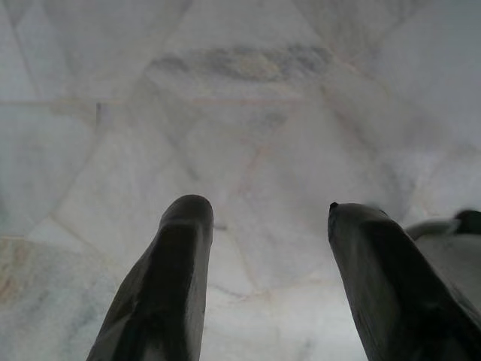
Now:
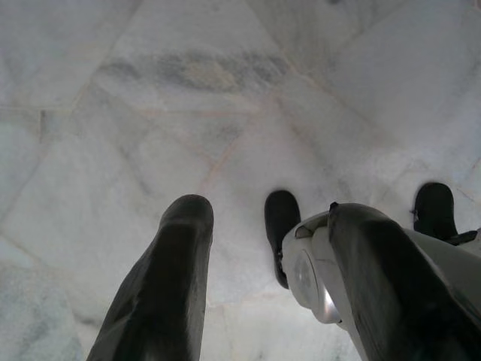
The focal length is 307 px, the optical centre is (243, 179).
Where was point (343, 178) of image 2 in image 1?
[388, 162]
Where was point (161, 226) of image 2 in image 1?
on the gripper
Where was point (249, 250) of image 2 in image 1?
[295, 234]
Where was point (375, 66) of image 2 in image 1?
[416, 53]
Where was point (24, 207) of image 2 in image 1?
[77, 194]
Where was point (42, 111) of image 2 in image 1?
[98, 104]
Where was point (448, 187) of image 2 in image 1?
out of view
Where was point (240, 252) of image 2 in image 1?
[286, 237]
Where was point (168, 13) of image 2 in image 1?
[216, 11]
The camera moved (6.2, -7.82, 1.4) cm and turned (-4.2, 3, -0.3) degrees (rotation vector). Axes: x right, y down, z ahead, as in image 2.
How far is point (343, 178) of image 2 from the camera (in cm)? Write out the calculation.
In image 1: (388, 162)
Lens distortion: small
Corrected for the turn = (388, 162) rotated by (4.2, -3, 0.3) degrees = (370, 141)
Disparity in y = 141 - 178 = -37 px
Pixels from centre = 141 - 179 = -38 px
Depth = (focal length * move down - pixels from centre * move ahead) / disparity = (307 * (-7.82) - (-38) * 1.4) / (-37) = (-2400.74 - (-53.2)) / (-37) = -2347.54 / (-37) = 63.4 cm
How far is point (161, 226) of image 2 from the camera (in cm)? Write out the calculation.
In image 1: it moves with the camera, so can't triangulate
Depth ~ 8.0 cm
